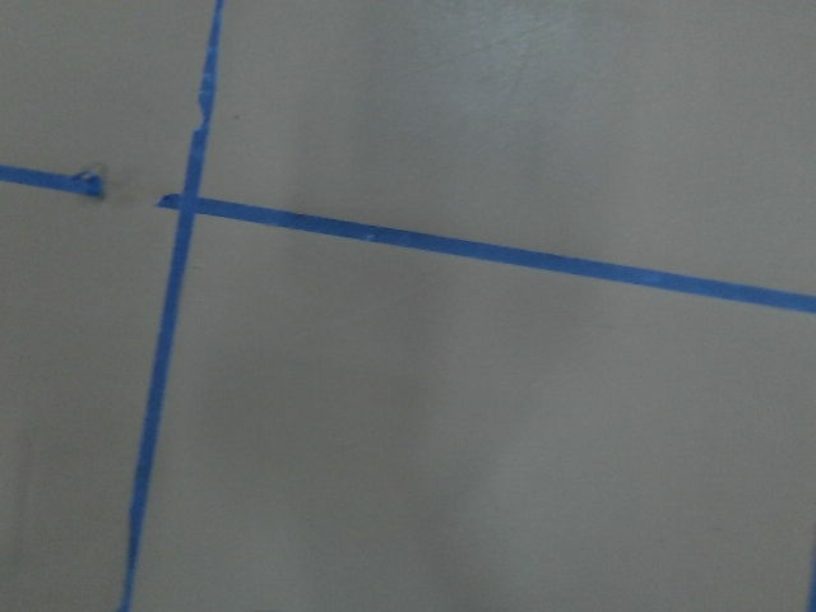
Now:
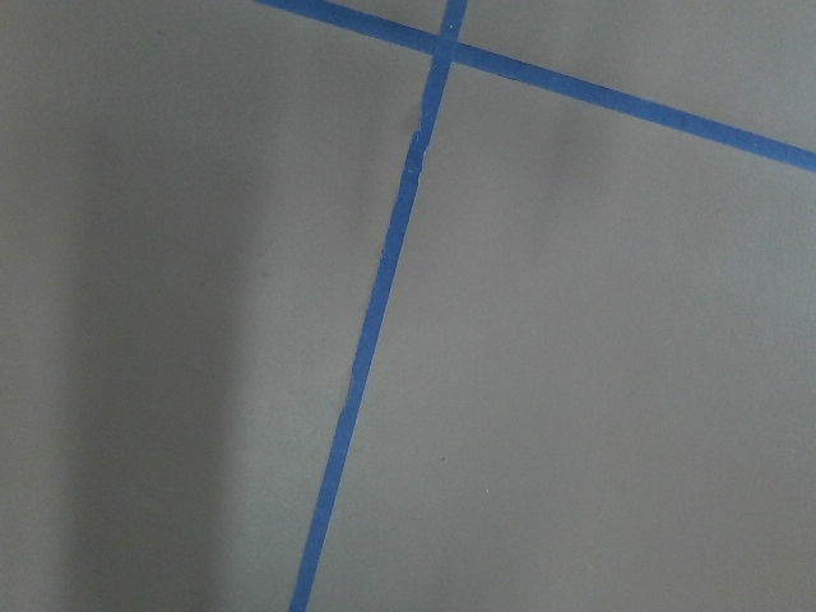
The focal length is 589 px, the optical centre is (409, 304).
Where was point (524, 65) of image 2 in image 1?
out of view
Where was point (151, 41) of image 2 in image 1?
[598, 334]
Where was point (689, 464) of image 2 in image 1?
out of view
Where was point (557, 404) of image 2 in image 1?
out of view
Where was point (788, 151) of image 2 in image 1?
out of view
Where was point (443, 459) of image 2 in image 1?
out of view
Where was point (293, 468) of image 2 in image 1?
out of view
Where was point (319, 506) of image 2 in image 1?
out of view
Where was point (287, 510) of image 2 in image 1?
out of view
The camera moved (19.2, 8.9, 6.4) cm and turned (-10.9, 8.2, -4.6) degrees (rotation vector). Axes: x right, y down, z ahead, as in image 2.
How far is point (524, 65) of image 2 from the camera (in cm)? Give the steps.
In image 1: out of view, so can't triangulate
Depth ≈ 31.4 cm
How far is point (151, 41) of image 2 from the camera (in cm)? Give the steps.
In image 1: (598, 334)
Lens distortion: small
Without the rotation = (598, 334) rotated by (10.9, -8.2, 4.6) degrees = (511, 234)
Parallax in x = 511 - 151 = 360 px
Pixels from centre = 511 - 409 = 102 px
Depth = (focal length * move right - pixels from centre * move ahead) / parallax = (589 * 19.2 - 102 * 6.4) / 360 = (11308.8 - 652.8) / 360 = 10656 / 360 = 29.6 cm
